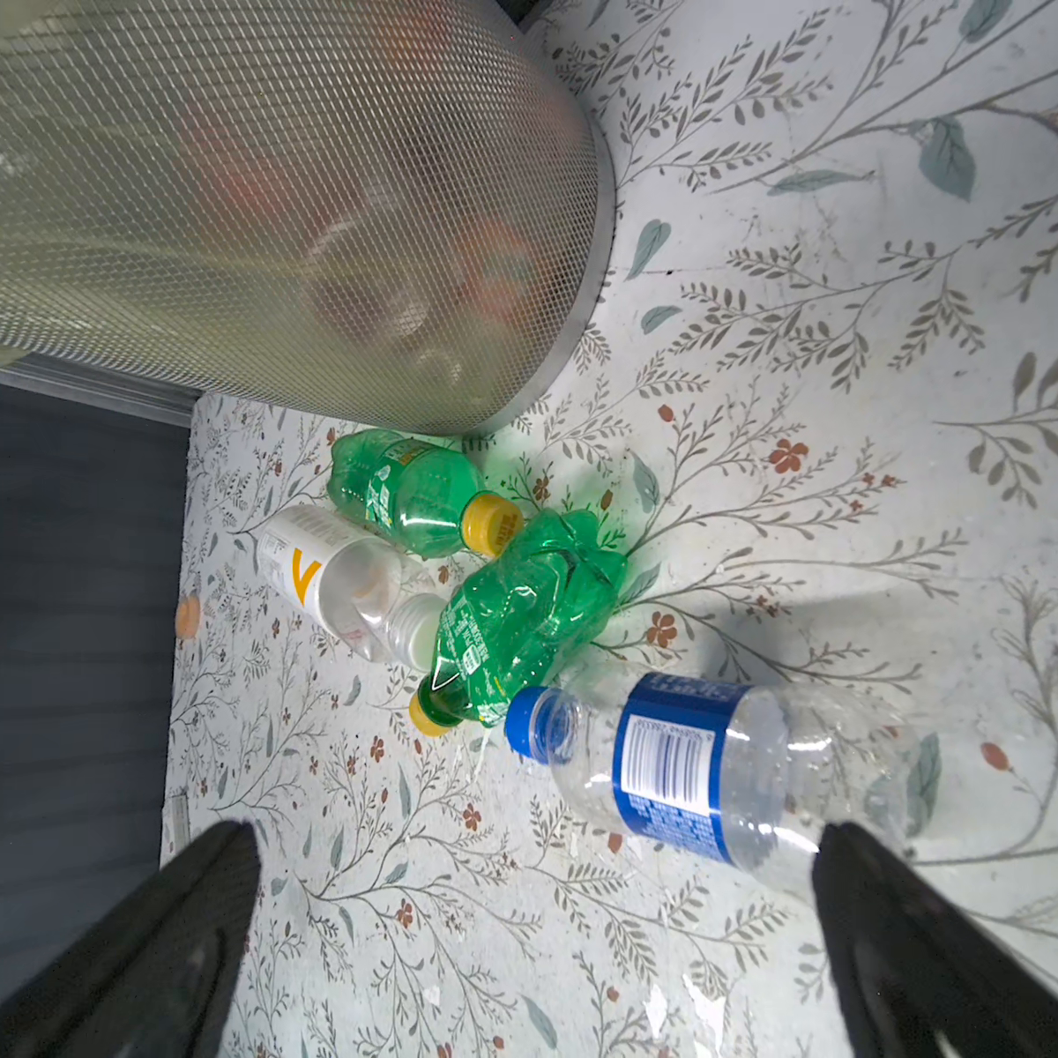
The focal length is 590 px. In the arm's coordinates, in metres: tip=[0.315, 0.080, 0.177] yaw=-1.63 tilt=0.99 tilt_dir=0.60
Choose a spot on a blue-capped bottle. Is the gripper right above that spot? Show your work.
Blue-capped bottle: at (723, 769)
Going straight down, the gripper lands at: (840, 760)
Error right in the image ≈ -0.021 m
Error up in the image ≈ 0.000 m
Image right, in the arm's axes = (cos(yaw), sin(yaw)) = (cos(-1.63), sin(-1.63)) = (-0.059, -0.998)
Image up, in the arm's axes = (-sin(yaw), cos(yaw)) = (0.998, -0.059)
Move = error right × image right + error up × image up = -0.021 × (-0.059, -0.998) + 0.000 × (0.998, -0.059) = (0.001, 0.021) m
Goal = tip + move = (0.315, 0.080) + (0.001, 0.021) = (0.316, 0.101) m
Distance to move = √(0.001² + 0.021²) = 0.021 m
Lined up (within 0.02 m)? 0.021 ≥ 0.02, so no
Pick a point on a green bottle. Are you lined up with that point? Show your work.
Green bottle: at (406, 487)
Going straight down, the gripper lands at: (840, 760)
Error right in the image ≈ -0.195 m
Error up in the image ≈ 0.124 m
Image right, in the arm's axes = (cos(yaw), sin(yaw)) = (cos(-1.63), sin(-1.63)) = (-0.059, -0.998)
Image up, in the arm's axes = (-sin(yaw), cos(yaw)) = (0.998, -0.059)
Move = error right × image right + error up × image up = -0.195 × (-0.059, -0.998) + 0.124 × (0.998, -0.059) = (0.135, 0.187) m
Goal = tip + move = (0.315, 0.080) + (0.135, 0.187) = (0.450, 0.267) m
Distance to move = √(0.135² + 0.187²) = 0.231 m
Lined up (within 0.02 m)? 0.231 ≥ 0.02, so no
